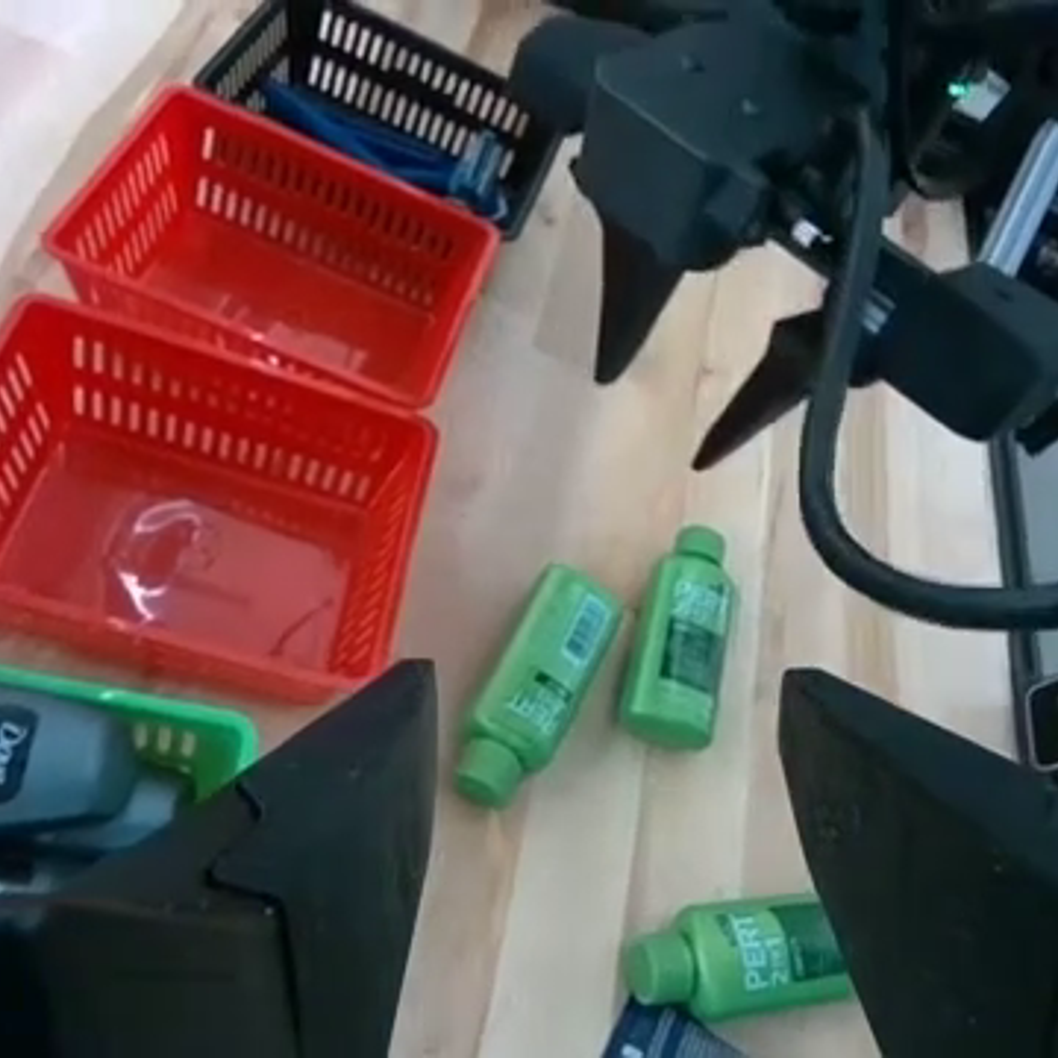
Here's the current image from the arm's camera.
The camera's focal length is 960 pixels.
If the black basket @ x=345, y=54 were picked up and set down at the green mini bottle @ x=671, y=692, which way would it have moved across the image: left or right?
Right.
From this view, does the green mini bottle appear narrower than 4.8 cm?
Yes.
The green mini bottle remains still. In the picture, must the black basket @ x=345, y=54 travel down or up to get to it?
Down.
